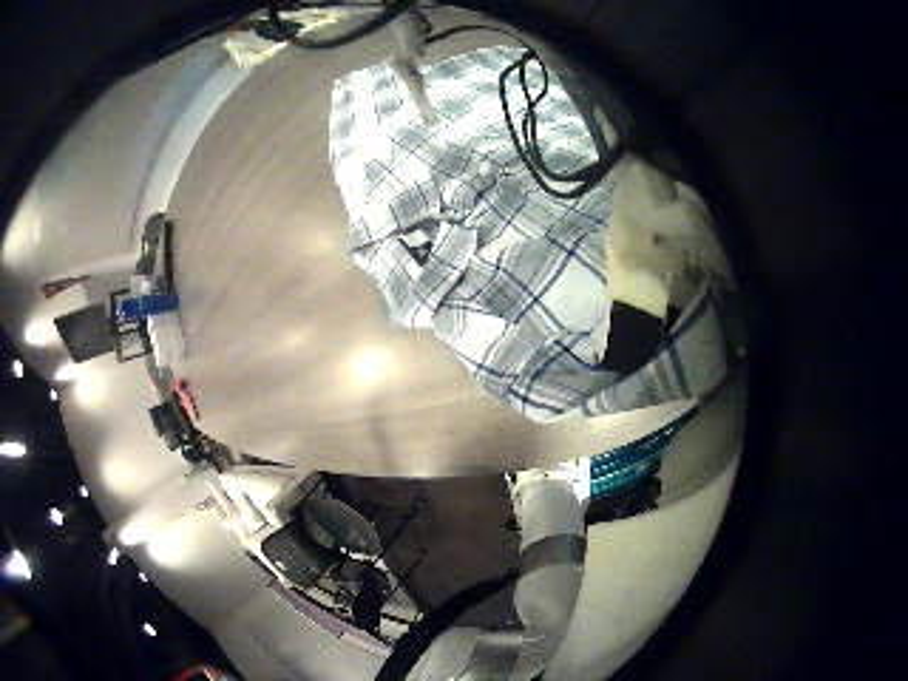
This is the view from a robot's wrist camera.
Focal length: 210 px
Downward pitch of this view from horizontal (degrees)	80 degrees
